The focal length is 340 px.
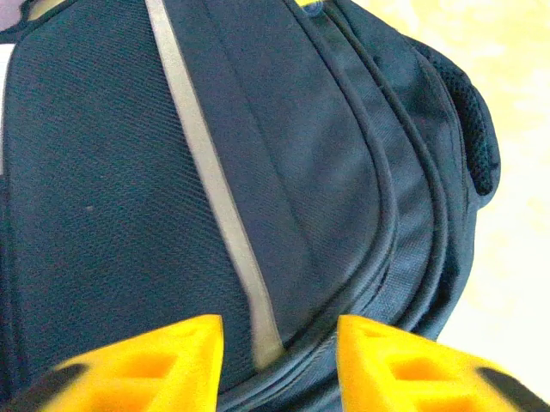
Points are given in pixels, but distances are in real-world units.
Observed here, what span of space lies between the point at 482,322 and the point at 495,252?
0.153ft

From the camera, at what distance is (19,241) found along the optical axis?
158 mm

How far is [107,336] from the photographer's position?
5.42 inches

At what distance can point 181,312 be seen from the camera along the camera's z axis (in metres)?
0.132

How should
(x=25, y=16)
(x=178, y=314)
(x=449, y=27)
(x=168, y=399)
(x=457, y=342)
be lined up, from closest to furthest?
1. (x=168, y=399)
2. (x=178, y=314)
3. (x=457, y=342)
4. (x=449, y=27)
5. (x=25, y=16)

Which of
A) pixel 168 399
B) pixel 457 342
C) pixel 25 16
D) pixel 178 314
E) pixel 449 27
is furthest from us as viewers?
pixel 25 16

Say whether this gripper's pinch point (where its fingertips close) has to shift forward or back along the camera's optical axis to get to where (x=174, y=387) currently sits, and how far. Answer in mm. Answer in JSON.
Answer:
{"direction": "back", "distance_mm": 37}

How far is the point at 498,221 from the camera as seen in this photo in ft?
0.745

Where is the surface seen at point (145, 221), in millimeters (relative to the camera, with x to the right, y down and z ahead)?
(-55, 7, 144)

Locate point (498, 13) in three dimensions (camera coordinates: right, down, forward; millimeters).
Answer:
(202, -173, 301)

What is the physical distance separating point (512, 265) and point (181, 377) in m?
0.229

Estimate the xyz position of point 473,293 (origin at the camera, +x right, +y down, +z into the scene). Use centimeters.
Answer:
(12.6, 5.5, 21.1)

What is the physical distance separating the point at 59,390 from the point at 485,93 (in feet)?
1.049

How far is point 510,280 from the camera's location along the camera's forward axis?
0.693 feet

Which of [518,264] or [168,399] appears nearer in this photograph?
[168,399]

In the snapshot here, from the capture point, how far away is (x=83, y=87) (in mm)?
174

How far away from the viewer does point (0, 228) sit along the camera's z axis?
0.533 ft

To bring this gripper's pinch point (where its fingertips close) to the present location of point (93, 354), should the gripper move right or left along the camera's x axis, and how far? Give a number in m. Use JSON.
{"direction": "left", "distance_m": 0.038}

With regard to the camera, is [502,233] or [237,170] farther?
[502,233]

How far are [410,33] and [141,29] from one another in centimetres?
24.3

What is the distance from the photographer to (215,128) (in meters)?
0.147

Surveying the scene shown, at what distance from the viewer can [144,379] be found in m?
0.060

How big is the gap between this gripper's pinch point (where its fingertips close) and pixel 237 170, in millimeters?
66

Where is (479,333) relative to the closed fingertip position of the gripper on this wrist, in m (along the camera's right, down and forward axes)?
(0.123, 0.047, 0.107)

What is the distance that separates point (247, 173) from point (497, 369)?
0.342ft

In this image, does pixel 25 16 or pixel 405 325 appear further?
pixel 25 16

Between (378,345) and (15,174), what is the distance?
18.8 cm
